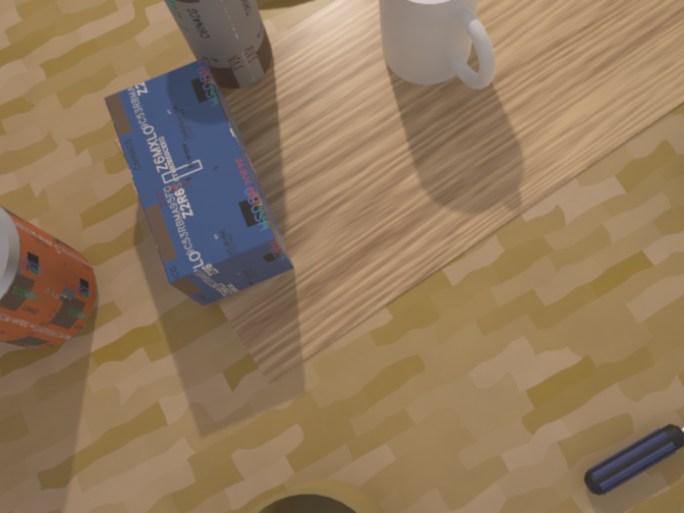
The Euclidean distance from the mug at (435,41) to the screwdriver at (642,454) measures 28.7 cm.
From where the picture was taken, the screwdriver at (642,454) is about 43.5 cm away.
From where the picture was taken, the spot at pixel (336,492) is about 37.8 cm away.
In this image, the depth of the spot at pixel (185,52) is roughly 54.9 cm.
